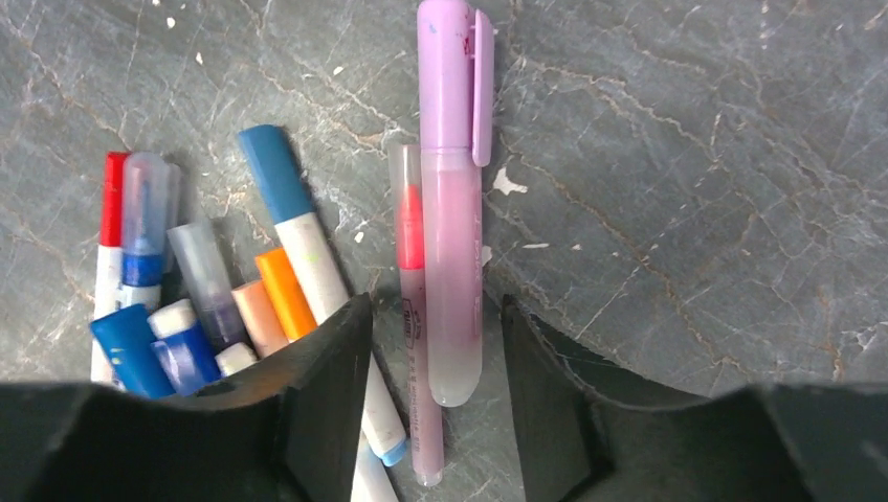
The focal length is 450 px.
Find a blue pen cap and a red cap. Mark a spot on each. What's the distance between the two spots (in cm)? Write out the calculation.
Blue pen cap: pixel (121, 329), depth ≈ 13.7 cm
Red cap: pixel (112, 194), depth ≈ 14.2 cm
Offset across the image ≈ 4.3 cm
Depth offset = 14.2 - 13.7 = 0.5 cm
Total distance = √(offset across the image² + depth offset²) = √(4.3² + 0.5²) = 4.3 cm
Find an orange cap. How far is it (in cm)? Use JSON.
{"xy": [279, 277], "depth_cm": 14.8}
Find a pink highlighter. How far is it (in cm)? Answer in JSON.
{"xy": [454, 30], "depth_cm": 11.8}
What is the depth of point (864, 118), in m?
0.133
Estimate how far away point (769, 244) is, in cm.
14.3
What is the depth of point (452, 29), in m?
0.118
